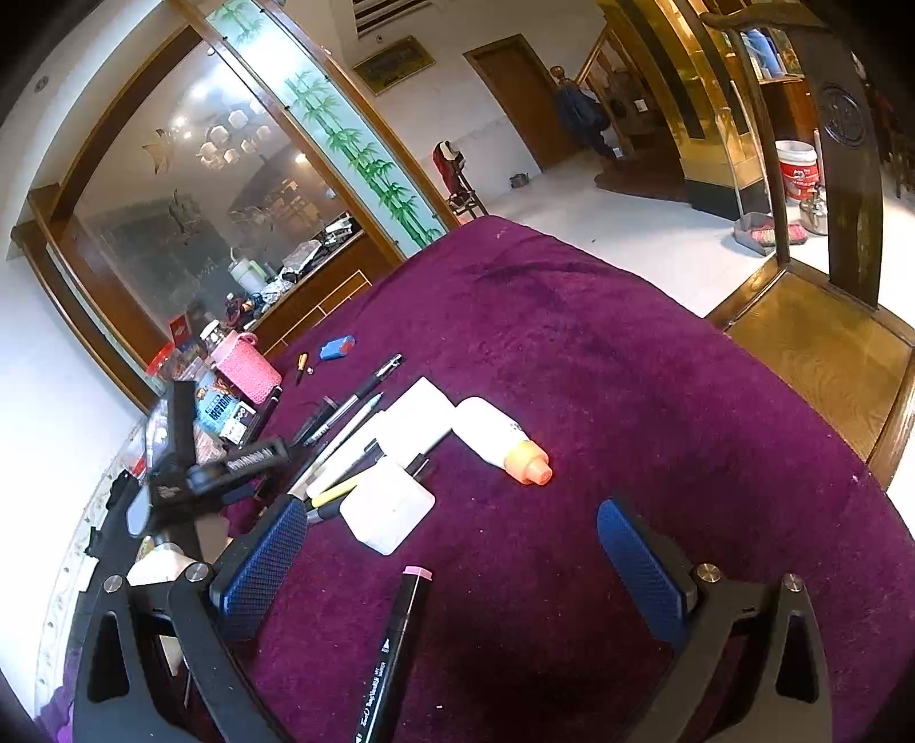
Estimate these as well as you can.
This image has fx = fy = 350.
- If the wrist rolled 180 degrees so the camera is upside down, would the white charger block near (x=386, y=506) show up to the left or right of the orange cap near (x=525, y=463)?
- Right.
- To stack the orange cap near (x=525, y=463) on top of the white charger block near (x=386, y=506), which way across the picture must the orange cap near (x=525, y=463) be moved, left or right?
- Left.
